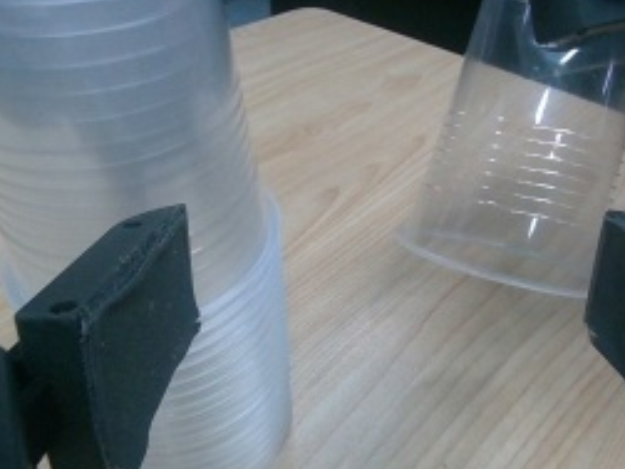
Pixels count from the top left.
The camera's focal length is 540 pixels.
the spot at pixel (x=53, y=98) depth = 10 cm
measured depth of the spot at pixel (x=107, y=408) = 7 cm
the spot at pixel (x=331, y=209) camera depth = 30 cm
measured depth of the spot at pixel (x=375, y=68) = 45 cm
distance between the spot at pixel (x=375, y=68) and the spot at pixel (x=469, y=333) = 28 cm
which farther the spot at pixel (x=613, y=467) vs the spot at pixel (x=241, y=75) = the spot at pixel (x=241, y=75)
